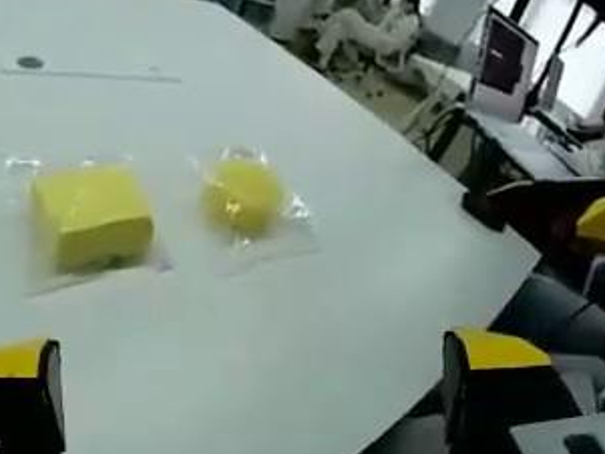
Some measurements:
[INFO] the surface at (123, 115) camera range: 49 centimetres.
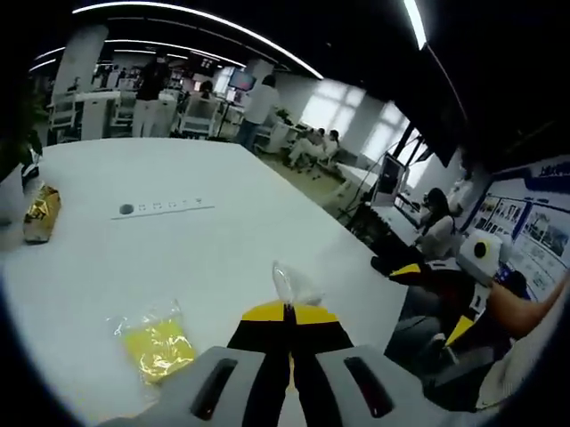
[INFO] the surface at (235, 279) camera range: 34 centimetres.
